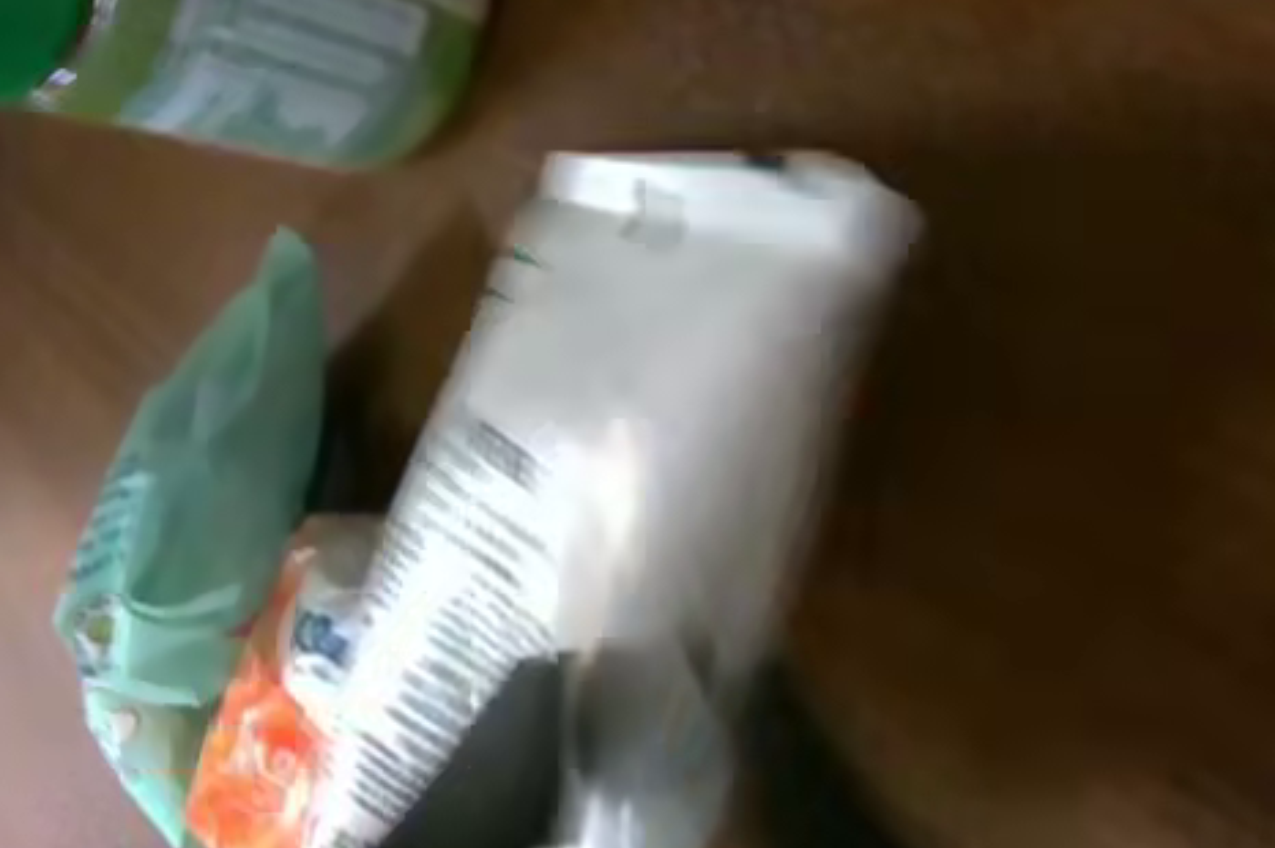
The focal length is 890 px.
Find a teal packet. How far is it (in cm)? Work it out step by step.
Pixel: (181, 551)
Opposite edges: (100, 494), (282, 556)
Apparent size = sqrt((282 - 100)^2 + (556 - 494)^2) = 192 px
True size ≈ 3.0 cm
Distance from the camera = focal length * true size / apparent size = 890 * 3.0 / 192 = 13.9 cm
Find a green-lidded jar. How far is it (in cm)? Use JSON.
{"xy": [247, 20], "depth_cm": 12.2}
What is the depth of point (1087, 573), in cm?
9.7
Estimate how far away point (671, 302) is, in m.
0.100
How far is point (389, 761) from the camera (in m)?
0.121
